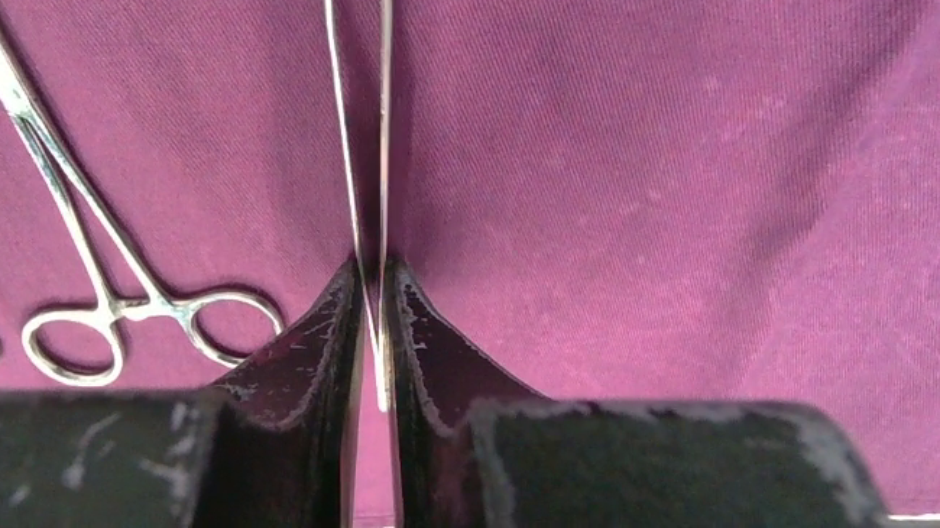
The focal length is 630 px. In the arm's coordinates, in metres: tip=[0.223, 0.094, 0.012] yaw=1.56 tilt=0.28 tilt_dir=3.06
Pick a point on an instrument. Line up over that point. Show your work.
Instrument: pixel (60, 169)
Where the gripper would land: (374, 271)
Gap right in the image ~ -0.064 m
Gap up in the image ~ 0.030 m
Image right, in the arm's axes = (cos(yaw), sin(yaw)) = (cos(1.56), sin(1.56)) = (0.011, 1.000)
Image up, in the arm's axes = (-sin(yaw), cos(yaw)) = (-1.000, 0.011)
Move = gap right * image right + gap up * image up = -0.064 * (0.011, 1.000) + 0.030 * (-1.000, 0.011) = (-0.031, -0.064) m
New position = tip + move = (0.223, 0.094) + (-0.031, -0.064) = (0.192, 0.030) m
Length of the move = sqrt((-0.031)**2 + (-0.064)**2) = 0.071 m
Lined up already (within 0.02 m)? 0.071 >= 0.02, so no
